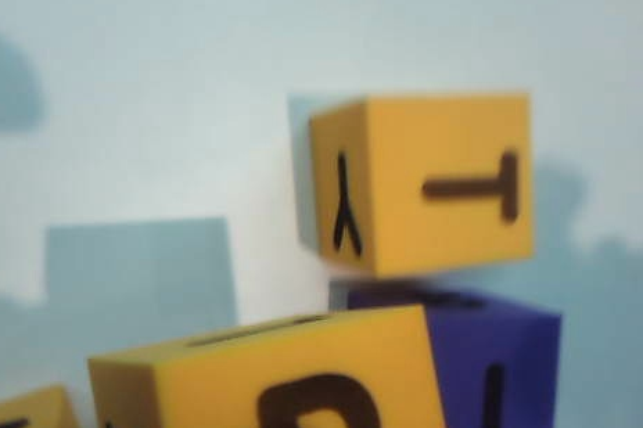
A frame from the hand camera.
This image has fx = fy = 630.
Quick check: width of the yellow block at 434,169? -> Approximately 5 cm.
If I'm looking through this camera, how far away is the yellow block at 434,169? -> Approximately 17 cm.
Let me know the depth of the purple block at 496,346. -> Approximately 18 cm.
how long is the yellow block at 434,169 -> Approximately 7 cm.
